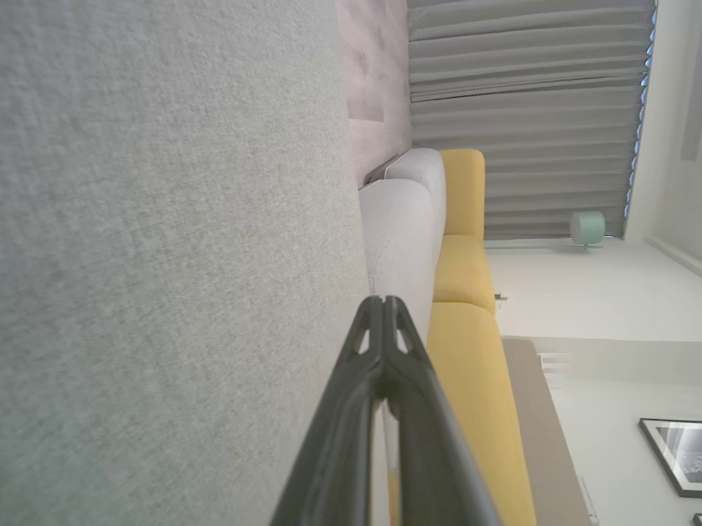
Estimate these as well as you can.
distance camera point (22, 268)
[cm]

9.6 cm

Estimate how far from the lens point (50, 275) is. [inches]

4.0 in

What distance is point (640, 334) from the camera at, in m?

1.810 m

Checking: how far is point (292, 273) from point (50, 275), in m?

0.128 m

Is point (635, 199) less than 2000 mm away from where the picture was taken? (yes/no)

no

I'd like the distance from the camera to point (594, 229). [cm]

288.3 cm

